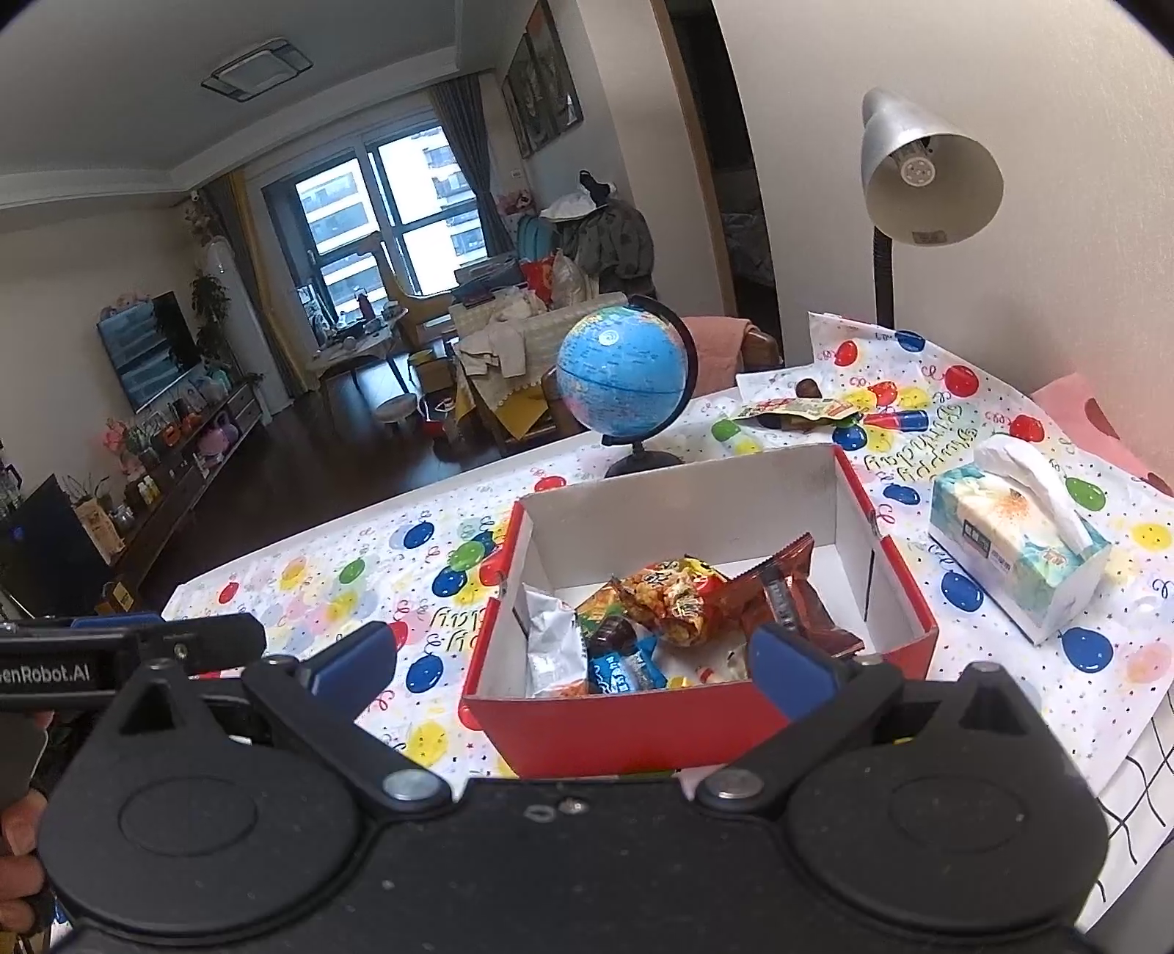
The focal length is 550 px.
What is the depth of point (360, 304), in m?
3.905
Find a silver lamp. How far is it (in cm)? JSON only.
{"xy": [929, 180], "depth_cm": 36.1}
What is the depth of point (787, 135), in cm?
87.6
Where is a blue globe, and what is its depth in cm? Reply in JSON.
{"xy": [622, 371], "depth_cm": 51.4}
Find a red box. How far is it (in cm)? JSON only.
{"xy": [661, 727], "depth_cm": 30.0}
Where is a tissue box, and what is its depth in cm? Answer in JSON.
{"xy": [1017, 547], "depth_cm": 30.9}
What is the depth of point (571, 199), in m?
2.072
